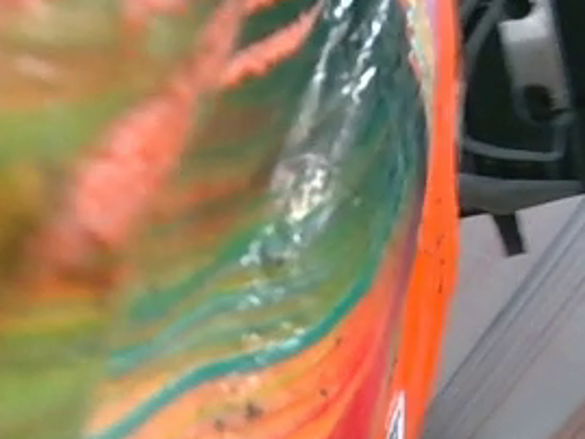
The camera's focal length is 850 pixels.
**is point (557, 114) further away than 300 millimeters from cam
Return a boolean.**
False

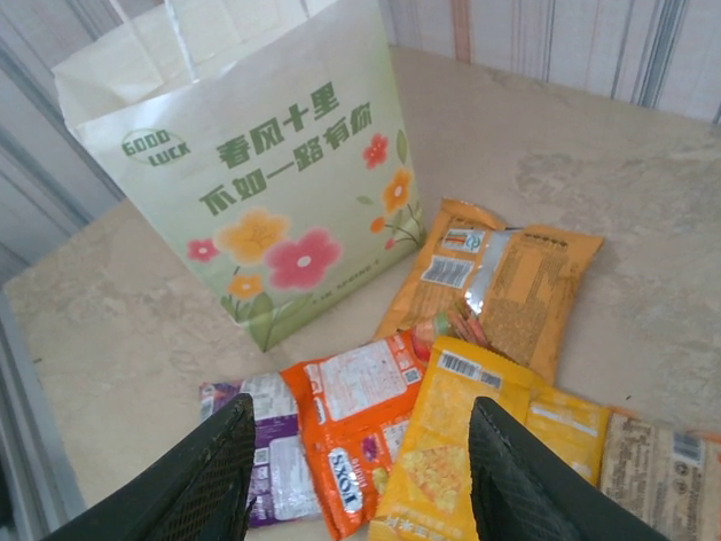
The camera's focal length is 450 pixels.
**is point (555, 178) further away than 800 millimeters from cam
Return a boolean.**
False

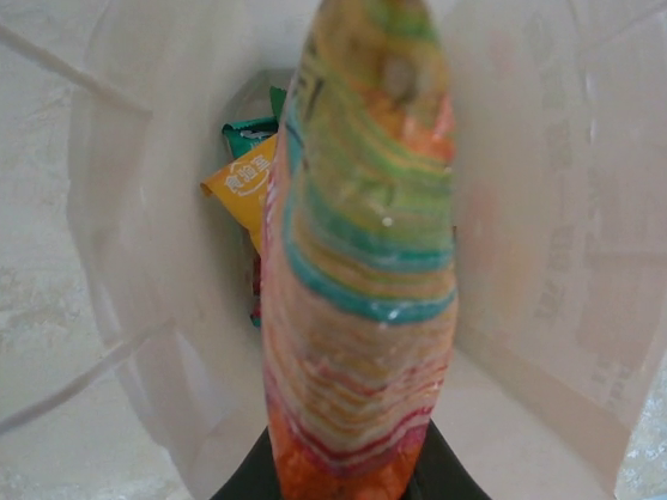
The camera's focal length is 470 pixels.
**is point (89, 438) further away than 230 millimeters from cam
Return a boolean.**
True

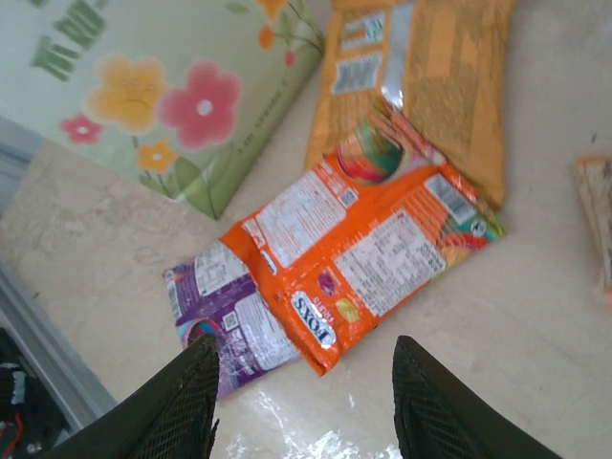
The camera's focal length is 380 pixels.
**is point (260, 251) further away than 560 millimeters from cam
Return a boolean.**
False

